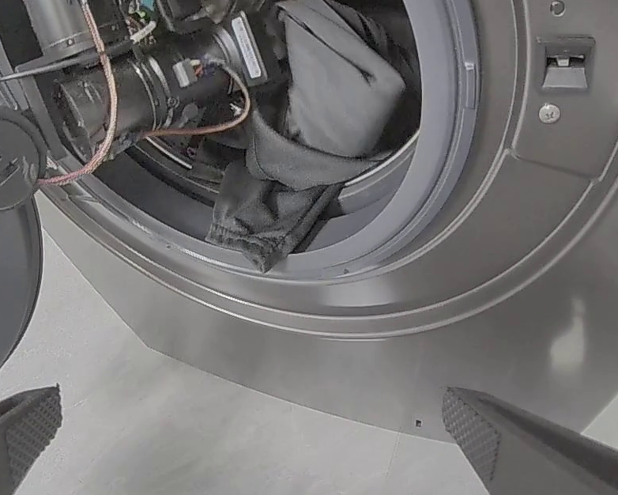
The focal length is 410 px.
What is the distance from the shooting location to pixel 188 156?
1.206 feet

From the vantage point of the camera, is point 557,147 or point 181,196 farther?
point 181,196

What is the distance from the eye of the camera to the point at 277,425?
538 millimetres

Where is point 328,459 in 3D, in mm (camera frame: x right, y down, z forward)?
(30, 265, 495)

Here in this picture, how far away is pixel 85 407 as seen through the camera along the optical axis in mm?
601

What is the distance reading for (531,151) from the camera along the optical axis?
0.163 meters

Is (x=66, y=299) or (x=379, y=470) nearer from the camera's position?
(x=379, y=470)

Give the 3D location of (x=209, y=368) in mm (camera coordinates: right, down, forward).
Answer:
(-141, 179, 586)

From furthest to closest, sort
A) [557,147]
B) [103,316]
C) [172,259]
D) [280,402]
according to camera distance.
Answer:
[103,316] > [280,402] > [172,259] > [557,147]

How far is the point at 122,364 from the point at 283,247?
1.629ft

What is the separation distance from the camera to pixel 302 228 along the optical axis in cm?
31.0

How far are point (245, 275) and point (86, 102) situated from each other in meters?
0.183

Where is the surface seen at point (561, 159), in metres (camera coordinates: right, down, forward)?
(0.108, -0.034, 0.160)

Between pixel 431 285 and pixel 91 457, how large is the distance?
1.872ft

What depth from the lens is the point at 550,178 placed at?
0.169 metres

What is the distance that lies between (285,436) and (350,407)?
108 mm

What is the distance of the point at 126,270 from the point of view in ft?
1.356

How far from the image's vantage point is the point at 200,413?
0.568m

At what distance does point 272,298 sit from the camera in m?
0.343

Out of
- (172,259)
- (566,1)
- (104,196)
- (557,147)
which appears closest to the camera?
(566,1)

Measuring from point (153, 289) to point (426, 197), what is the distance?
0.322 metres

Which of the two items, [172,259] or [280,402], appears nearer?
[172,259]

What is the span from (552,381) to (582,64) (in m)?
0.242
